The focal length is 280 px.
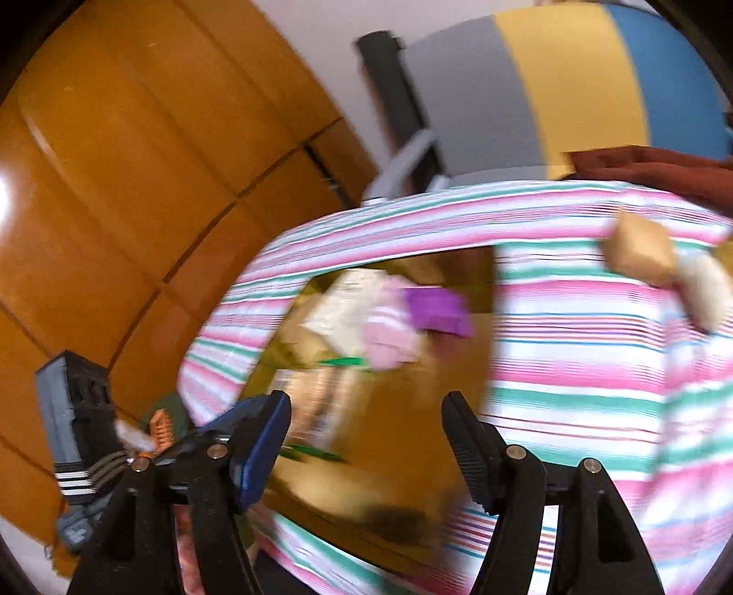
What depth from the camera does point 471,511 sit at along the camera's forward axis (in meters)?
0.155

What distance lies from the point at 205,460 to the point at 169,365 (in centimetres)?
80.1

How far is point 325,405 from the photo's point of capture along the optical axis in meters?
0.257

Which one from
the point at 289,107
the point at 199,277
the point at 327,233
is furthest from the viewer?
the point at 289,107

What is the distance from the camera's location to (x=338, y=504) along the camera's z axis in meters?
0.209

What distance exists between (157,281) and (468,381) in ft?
2.643

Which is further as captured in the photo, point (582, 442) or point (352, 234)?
point (352, 234)

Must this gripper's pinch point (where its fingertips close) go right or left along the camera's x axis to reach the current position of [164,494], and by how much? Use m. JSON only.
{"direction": "left", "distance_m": 0.065}

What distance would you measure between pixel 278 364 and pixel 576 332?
1.081 ft

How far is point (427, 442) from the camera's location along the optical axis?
21.0 centimetres

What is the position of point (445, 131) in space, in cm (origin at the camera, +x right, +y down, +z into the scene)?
(26.8, -63.4, 75.9)

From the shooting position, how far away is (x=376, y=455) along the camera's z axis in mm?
225

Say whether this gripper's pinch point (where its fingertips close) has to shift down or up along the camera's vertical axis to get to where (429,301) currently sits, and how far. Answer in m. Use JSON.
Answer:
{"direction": "up", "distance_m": 0.054}

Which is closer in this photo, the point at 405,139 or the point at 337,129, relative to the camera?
the point at 405,139

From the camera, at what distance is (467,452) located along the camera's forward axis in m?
0.080

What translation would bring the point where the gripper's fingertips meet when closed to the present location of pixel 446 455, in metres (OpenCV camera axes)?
(0.063, 0.069, 0.066)

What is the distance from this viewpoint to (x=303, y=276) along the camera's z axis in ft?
1.681

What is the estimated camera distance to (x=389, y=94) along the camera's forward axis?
81.1 cm

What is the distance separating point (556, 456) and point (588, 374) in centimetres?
6.9

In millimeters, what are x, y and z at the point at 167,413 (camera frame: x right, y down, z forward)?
(-457, 214, 508)

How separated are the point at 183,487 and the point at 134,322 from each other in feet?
2.574

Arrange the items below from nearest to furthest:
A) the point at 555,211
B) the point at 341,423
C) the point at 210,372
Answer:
1. the point at 341,423
2. the point at 555,211
3. the point at 210,372

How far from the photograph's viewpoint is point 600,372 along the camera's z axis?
0.521 ft

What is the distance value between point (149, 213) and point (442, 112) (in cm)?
95.4

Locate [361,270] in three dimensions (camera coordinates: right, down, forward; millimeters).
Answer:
(-4, -58, 322)

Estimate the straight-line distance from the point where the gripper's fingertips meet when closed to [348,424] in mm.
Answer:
147

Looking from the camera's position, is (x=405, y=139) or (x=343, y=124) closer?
(x=405, y=139)
